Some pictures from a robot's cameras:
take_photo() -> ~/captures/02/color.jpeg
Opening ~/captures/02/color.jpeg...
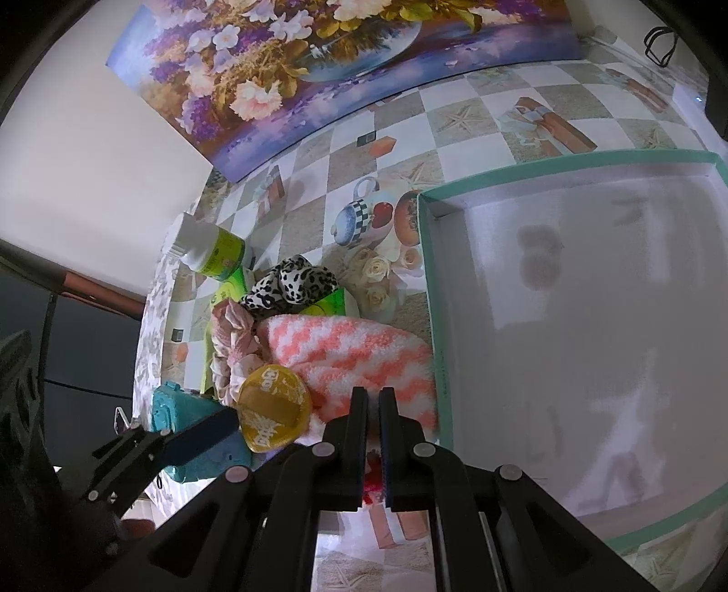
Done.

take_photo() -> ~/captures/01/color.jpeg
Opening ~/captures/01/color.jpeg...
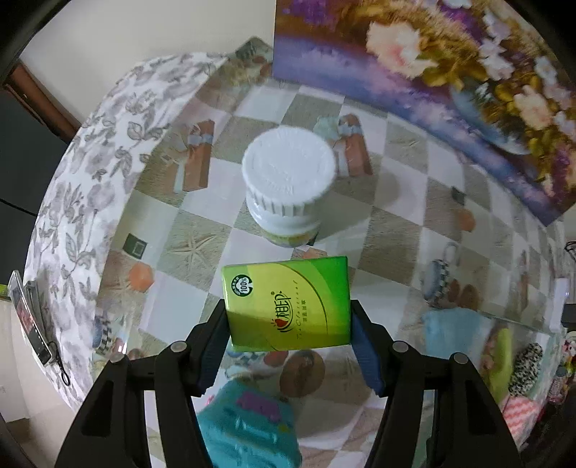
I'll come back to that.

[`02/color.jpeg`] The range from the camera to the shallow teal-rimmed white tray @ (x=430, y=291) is 0.154 m.
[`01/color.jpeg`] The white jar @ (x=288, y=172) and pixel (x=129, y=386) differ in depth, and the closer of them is pixel (x=129, y=386).
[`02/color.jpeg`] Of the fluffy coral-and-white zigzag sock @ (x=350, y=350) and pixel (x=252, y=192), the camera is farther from pixel (x=252, y=192).
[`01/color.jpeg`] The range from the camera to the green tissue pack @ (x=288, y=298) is 0.101 m.
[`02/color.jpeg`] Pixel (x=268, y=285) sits 0.193 m from the camera.
